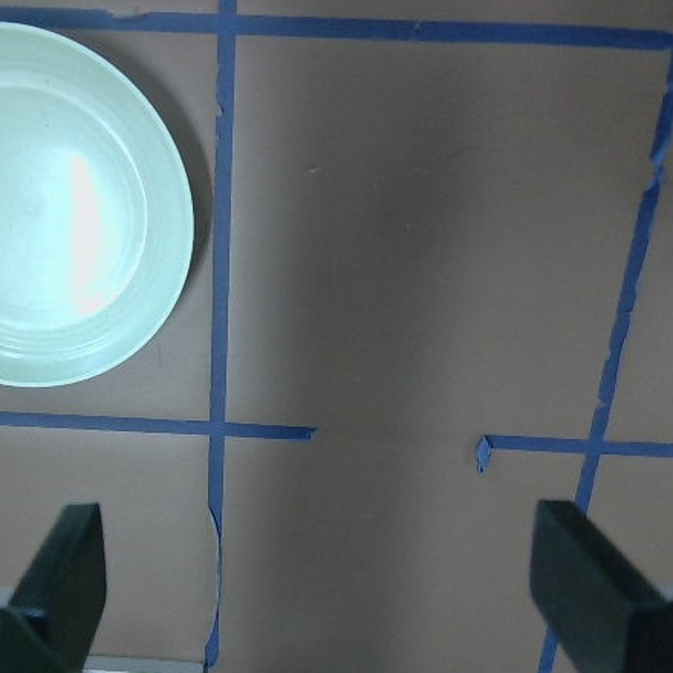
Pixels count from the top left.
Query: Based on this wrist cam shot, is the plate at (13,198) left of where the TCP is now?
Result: Yes.
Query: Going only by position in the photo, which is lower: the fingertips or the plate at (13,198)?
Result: The fingertips.
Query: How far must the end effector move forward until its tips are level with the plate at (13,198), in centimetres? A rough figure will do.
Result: 26 cm forward.
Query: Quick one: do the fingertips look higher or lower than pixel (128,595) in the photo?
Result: Higher.
